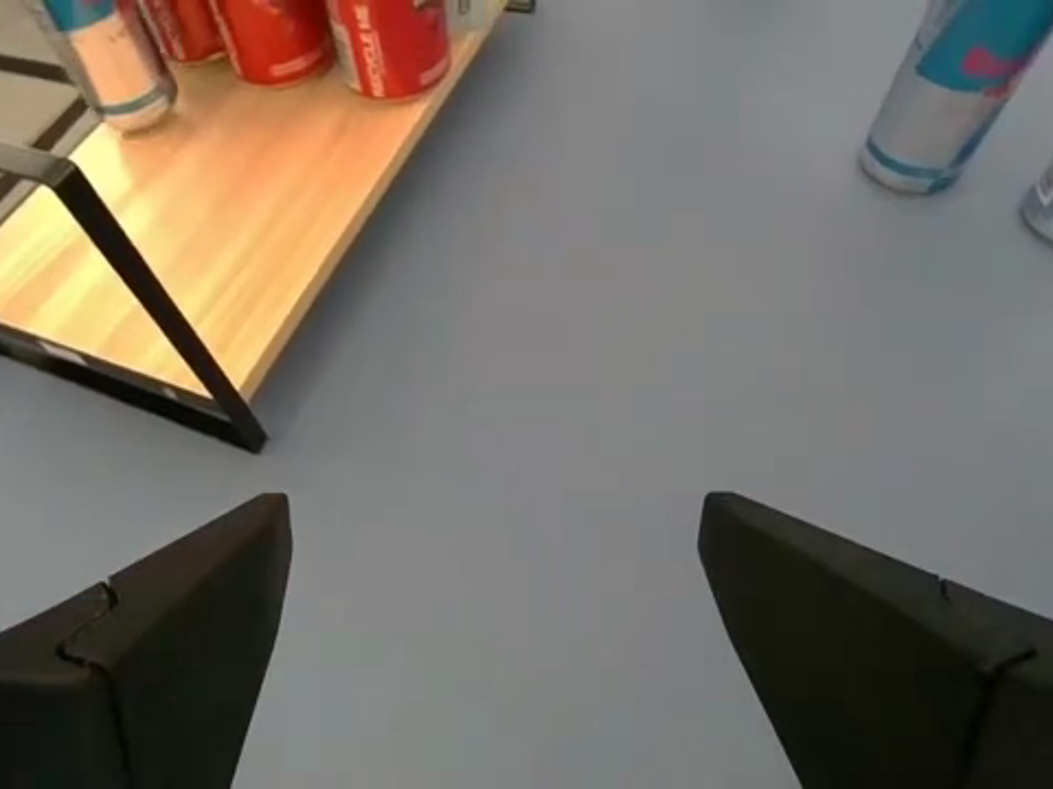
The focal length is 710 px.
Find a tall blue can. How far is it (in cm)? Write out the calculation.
Pixel: (981, 36)
Edge pixels: (908, 48), (1002, 109)
Span in the image = √((1002 − 908)² + (109 − 48)²) = 112 px
Physical span ≈ 5.3 cm
Depth = focal length × physical span / span in the image = 710 × 5.3 / 112 = 33.6 cm
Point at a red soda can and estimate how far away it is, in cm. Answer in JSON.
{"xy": [183, 33], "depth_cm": 42.5}
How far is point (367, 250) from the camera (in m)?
0.407
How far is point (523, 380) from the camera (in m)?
0.352
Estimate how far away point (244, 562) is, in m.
0.086
